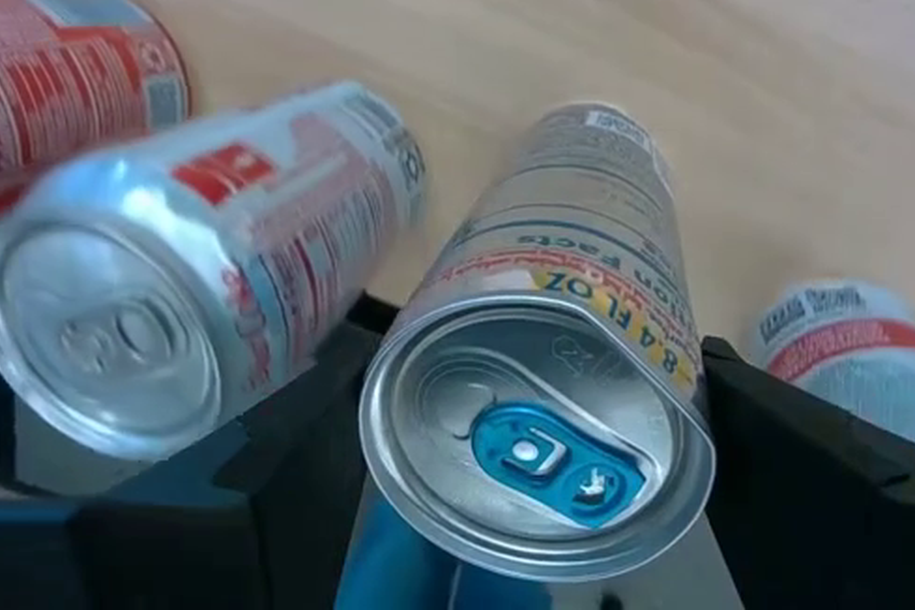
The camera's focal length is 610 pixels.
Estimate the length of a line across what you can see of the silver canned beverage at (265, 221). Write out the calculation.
True span ≈ 12.4 cm
Edge pixels: (7, 376), (409, 135)
Span in pixels = sqrt((409 - 7)^2 + (376 - 135)^2) = 469 px
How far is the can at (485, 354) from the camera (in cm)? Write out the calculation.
True span ≈ 5.1 cm
Edge pixels: (369, 370), (694, 327)
Span in pixels = sqrt((694 - 369)^2 + (370 - 327)^2) = 328 px
Depth = focal length * true span / span in pixels = 610 * 5.1 / 328 = 9.5 cm
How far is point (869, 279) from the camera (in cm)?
20.4
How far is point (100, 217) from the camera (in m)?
0.11
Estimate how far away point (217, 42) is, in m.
0.22
